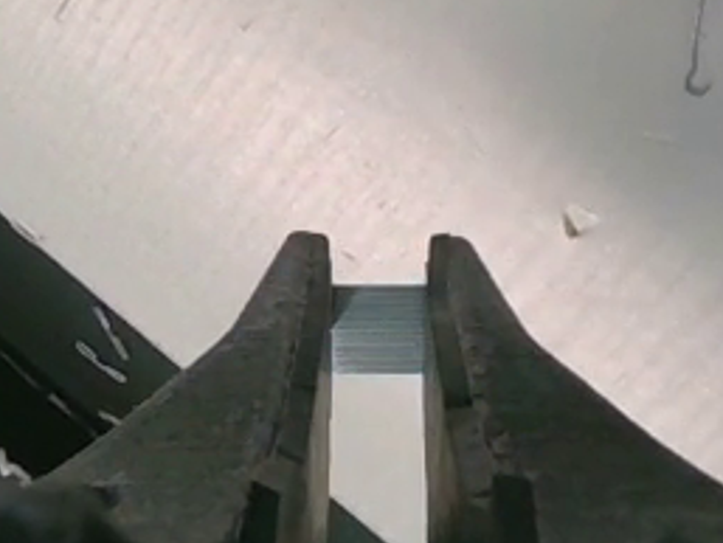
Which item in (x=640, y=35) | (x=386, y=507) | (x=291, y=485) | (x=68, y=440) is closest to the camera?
(x=291, y=485)

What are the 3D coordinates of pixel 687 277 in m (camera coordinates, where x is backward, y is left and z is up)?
(-0.196, -0.053, -0.001)

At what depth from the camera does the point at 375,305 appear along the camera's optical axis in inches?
5.90

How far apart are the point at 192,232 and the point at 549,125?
0.219ft

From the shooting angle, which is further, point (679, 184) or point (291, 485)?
point (679, 184)

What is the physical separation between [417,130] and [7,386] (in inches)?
4.20

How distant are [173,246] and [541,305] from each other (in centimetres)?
6.6

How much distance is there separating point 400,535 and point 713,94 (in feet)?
0.322

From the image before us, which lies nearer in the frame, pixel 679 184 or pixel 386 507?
pixel 679 184

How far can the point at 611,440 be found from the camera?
8.6 centimetres

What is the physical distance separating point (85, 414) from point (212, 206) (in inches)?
2.54

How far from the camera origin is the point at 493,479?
7.8 centimetres

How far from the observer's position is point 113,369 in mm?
251

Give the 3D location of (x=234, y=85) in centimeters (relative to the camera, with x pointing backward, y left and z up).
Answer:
(-20.6, 2.2, 3.2)

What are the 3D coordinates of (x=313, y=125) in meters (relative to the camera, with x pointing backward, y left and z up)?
(-0.204, 0.008, 0.025)

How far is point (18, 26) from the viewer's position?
0.213m

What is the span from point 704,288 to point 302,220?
6.8 centimetres

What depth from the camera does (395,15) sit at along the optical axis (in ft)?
0.637

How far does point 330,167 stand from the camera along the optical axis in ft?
0.676

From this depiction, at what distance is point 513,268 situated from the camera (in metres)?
0.204

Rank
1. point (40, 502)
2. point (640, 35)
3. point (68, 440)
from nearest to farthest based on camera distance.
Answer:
point (40, 502), point (640, 35), point (68, 440)

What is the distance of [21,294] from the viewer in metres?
0.251
